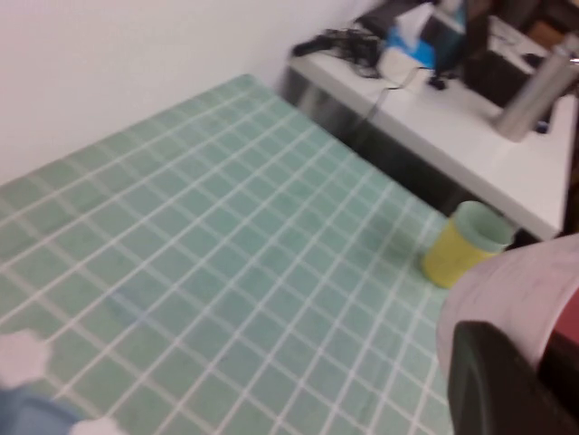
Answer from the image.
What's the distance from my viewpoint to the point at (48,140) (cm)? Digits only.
58.3

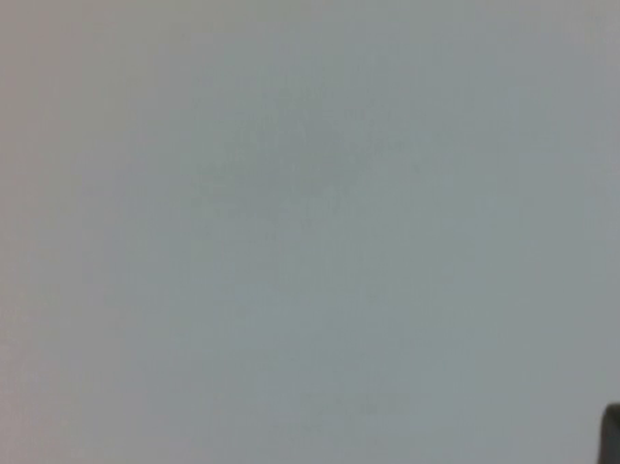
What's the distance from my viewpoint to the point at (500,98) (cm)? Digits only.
31.9

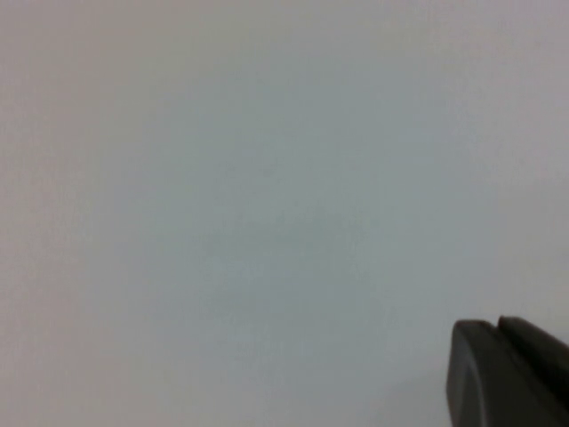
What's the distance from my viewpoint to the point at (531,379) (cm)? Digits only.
8.9

